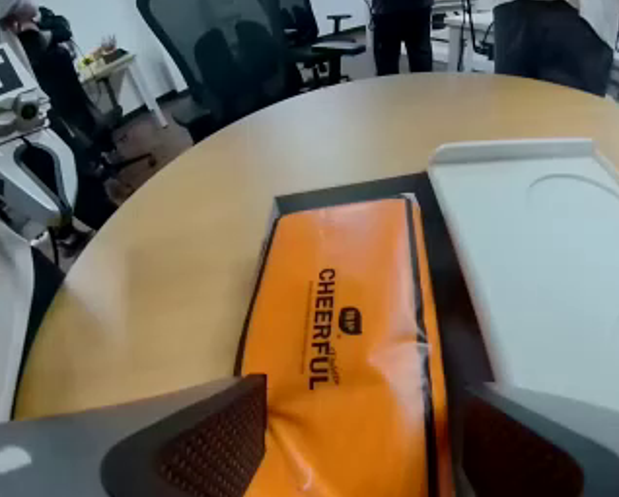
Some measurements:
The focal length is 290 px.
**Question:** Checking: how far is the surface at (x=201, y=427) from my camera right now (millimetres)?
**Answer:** 76 mm

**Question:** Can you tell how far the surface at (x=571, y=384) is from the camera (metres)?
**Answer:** 0.141 m

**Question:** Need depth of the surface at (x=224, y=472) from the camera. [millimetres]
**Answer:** 88 mm

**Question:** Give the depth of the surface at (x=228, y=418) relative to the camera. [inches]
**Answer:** 3.5 in

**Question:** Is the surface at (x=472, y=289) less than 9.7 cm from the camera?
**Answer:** no

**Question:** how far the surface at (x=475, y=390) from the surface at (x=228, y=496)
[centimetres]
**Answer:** 9.9 cm

